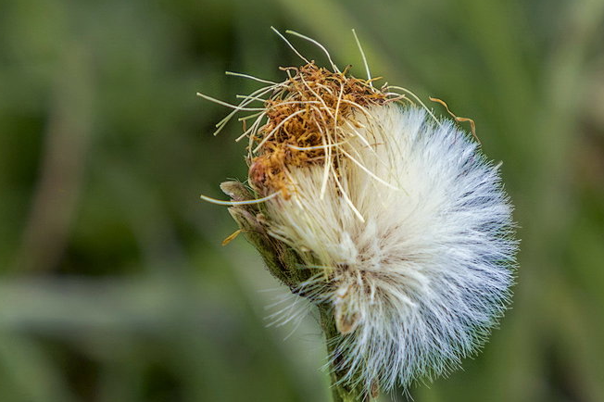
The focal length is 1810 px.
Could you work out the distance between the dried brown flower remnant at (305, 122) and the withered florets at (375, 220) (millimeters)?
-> 9 millimeters
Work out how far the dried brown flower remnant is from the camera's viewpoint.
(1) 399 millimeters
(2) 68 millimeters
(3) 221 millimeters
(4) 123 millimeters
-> 4
